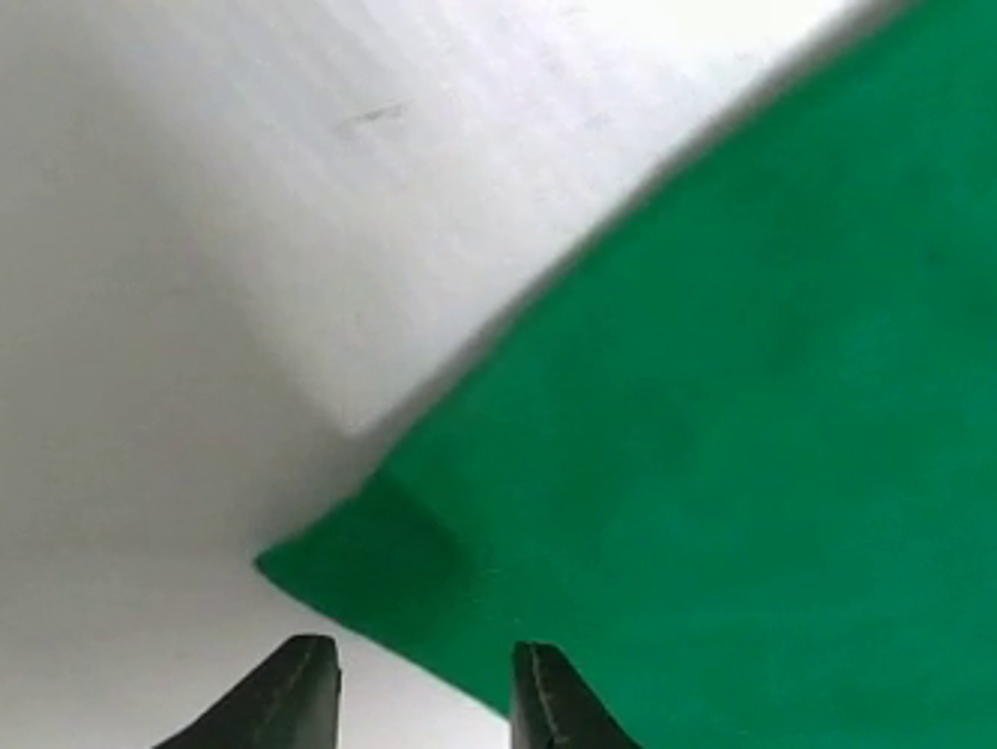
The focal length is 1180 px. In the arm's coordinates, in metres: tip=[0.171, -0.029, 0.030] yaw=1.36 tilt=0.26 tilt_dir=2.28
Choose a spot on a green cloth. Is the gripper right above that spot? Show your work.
Green cloth: at (959, 468)
Going straight down, the gripper lands at: (401, 556)
Offset right in the picture ≈ 0.080 m
Offset up in the picture ≈ 0.008 m
Picture right, in the arm's axes = (cos(yaw), sin(yaw)) = (cos(1.36), sin(1.36)) = (0.209, 0.978)
Picture up, in the arm's axes = (-sin(yaw), cos(yaw)) = (-0.978, 0.209)
Move = offset right × picture right + offset up × picture up = 0.080 × (0.209, 0.978) + 0.008 × (-0.978, 0.209) = (0.009, 0.080) m
Goal = tip + move = (0.171, -0.029) + (0.009, 0.080) = (0.180, 0.051) m
Distance to move = √(0.009² + 0.080²) = 0.081 m
Lined up (within 0.02 m)? 0.081 ≥ 0.02, so no
